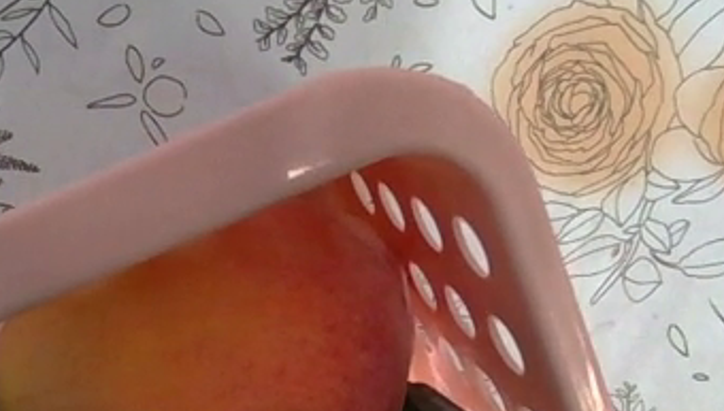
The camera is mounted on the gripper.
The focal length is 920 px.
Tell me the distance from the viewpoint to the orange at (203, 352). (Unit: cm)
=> 11.8 cm
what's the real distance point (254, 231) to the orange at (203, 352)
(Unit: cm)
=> 1.8 cm
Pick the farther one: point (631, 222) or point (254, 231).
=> point (631, 222)
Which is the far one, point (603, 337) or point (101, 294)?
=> point (603, 337)
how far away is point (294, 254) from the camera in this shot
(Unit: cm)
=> 12.5 cm
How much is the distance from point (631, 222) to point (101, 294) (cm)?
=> 12.6 cm
